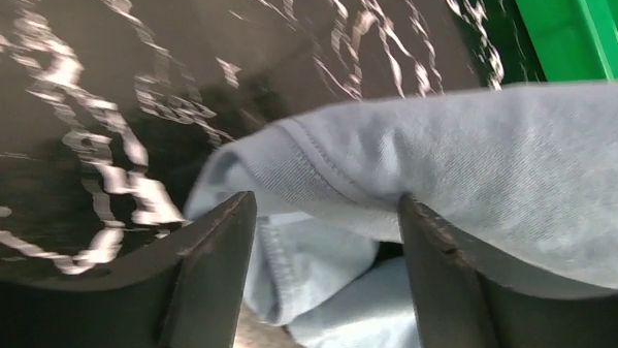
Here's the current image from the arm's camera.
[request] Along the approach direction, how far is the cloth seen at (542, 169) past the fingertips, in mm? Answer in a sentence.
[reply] The forward distance from the fingertips along the tool axis to the cloth seen at (542, 169) is 7 millimeters.
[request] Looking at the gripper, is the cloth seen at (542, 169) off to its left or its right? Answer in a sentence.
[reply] Horizontally, the cloth seen at (542, 169) is offset from the gripper to the right.
